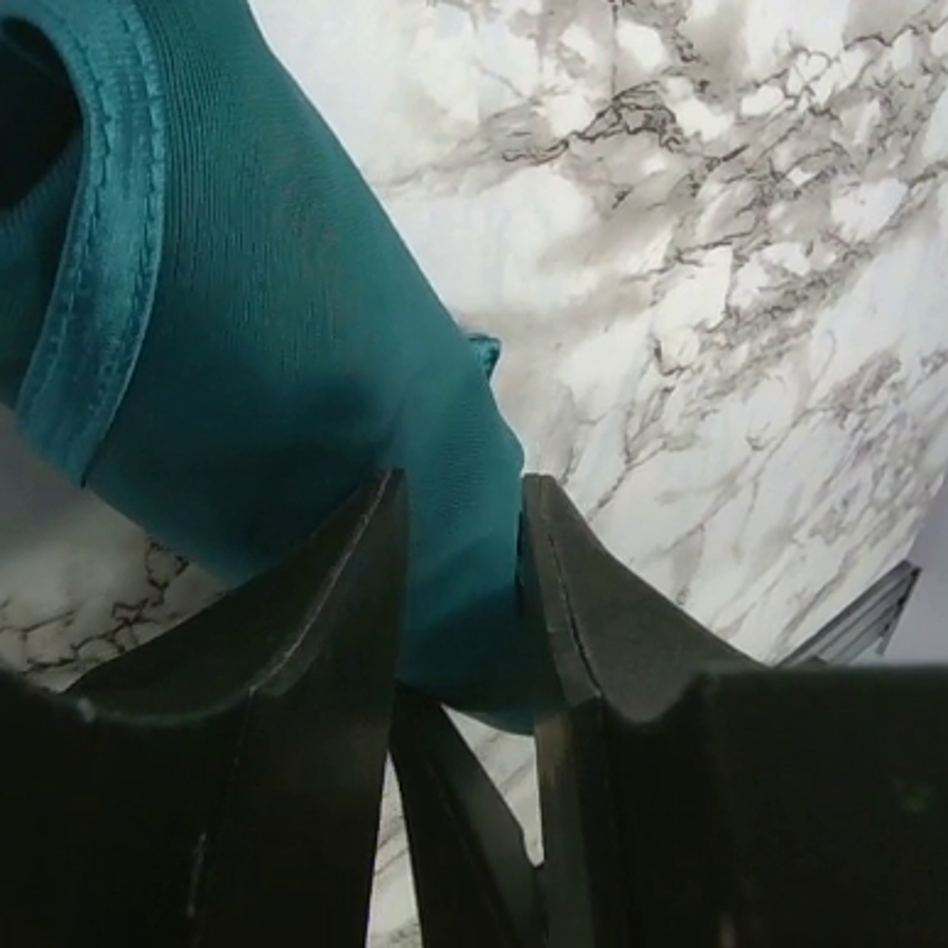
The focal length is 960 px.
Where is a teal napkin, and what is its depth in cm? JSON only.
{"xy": [64, 158], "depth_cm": 10.2}
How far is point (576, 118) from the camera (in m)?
0.202
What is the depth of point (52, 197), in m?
0.101
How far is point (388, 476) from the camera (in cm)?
14.1
